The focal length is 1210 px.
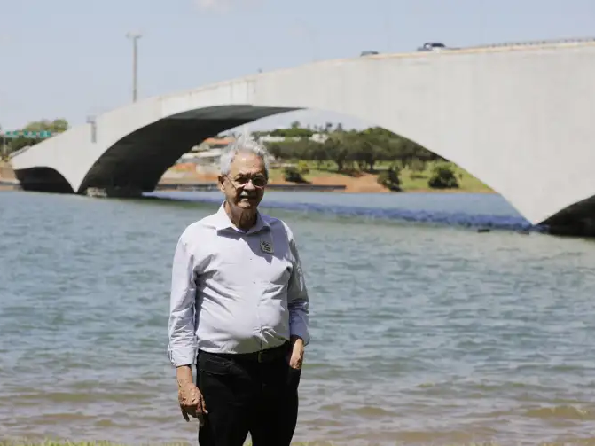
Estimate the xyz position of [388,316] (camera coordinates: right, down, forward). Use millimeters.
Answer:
(1216, 1240, 16185)

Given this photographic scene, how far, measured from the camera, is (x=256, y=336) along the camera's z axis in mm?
4952

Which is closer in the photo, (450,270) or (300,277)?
(300,277)

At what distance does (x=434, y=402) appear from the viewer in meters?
9.93

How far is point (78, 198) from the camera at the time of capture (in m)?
60.7

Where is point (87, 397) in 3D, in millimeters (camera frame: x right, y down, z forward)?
(-1727, 1436, 9968)

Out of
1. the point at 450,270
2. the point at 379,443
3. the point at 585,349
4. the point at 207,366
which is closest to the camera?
the point at 207,366

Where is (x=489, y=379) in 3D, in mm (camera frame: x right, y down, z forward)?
(1763, 1445, 11198)

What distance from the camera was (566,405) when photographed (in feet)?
32.5

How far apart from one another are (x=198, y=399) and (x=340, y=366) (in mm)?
6887

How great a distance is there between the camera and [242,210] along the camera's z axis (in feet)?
16.2

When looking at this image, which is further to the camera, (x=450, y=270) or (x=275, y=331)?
(x=450, y=270)

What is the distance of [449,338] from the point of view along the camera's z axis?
14.0 metres

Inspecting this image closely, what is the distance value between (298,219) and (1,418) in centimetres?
3037

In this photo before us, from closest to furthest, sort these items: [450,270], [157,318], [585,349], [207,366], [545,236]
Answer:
[207,366], [585,349], [157,318], [450,270], [545,236]

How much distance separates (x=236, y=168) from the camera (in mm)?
4998

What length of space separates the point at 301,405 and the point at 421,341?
424 centimetres

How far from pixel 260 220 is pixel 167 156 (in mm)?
58741

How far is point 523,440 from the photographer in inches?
337

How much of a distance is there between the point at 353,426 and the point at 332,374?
2354 millimetres

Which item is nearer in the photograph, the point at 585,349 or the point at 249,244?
the point at 249,244

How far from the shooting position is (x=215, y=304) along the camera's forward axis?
4989mm

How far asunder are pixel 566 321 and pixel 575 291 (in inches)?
139
